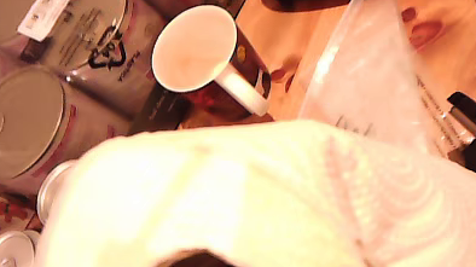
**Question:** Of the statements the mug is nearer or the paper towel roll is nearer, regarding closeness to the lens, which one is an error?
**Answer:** The mug is nearer.

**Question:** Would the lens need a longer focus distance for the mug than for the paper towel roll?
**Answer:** Yes.

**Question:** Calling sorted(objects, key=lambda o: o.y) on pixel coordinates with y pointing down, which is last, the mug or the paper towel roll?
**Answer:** The paper towel roll.

